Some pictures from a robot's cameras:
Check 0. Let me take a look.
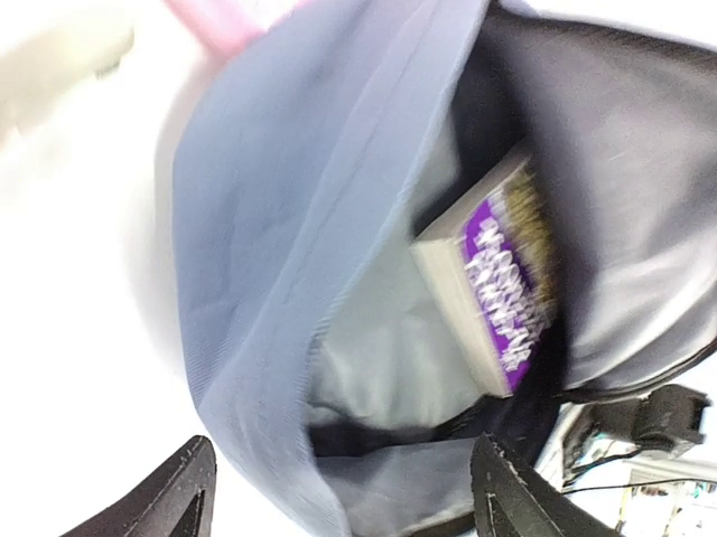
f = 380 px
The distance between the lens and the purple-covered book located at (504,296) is 0.23 metres.
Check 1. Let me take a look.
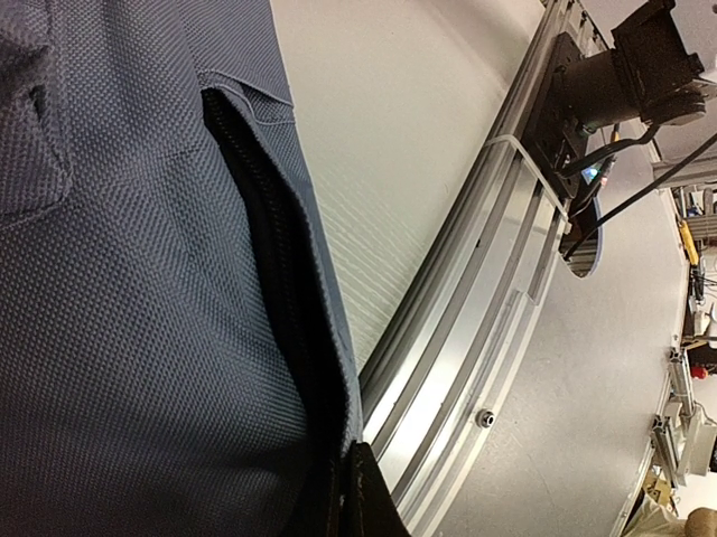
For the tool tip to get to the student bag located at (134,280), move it 0.04 metres left, 0.05 metres up and 0.00 metres back.
